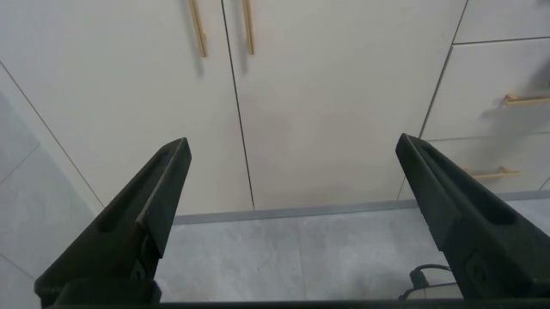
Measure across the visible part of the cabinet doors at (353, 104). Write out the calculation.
True size ≈ 38.8 cm
Endpoints: (240, 104), (428, 104)
Size in pixels = 428 - 240 = 188 px
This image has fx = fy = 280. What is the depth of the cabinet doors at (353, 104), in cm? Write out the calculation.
Depth = focal length * true size / size in pixels = 280 * 38.8 / 188 = 57.8 cm
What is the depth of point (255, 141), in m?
0.61
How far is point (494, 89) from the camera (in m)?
0.56
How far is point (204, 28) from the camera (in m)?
0.45
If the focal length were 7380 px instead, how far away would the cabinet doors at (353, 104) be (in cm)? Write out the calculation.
Depth = focal length * true size / size in pixels = 7380 * 38.8 / 188 = 1523.1 cm
